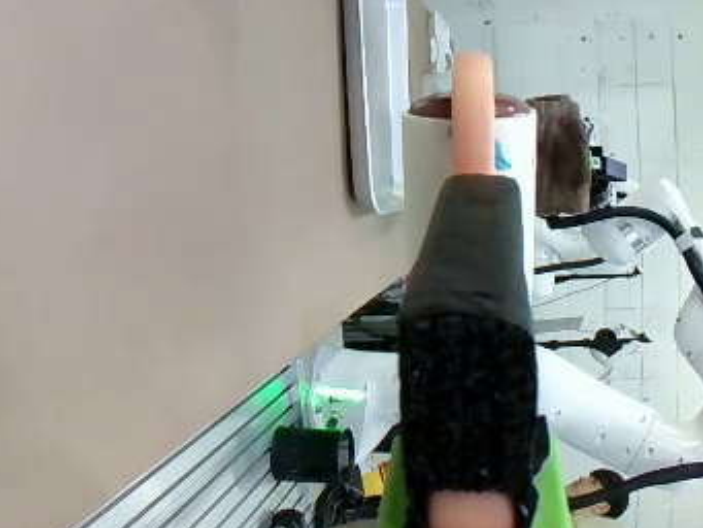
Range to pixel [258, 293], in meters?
0.623
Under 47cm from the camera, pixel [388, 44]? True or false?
False
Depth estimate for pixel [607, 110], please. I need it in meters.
3.686
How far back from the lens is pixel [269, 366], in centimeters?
64.0
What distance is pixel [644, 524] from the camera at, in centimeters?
387.0
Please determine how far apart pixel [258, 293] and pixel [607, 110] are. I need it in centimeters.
346.9
